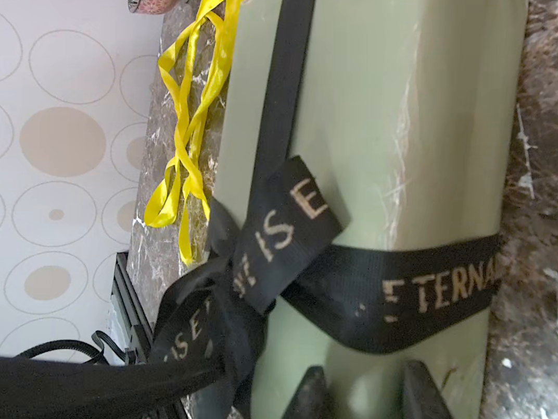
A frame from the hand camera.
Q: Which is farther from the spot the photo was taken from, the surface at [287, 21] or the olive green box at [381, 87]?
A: surface at [287, 21]
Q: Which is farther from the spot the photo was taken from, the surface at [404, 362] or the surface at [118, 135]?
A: surface at [118, 135]
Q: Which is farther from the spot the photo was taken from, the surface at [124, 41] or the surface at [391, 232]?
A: surface at [124, 41]
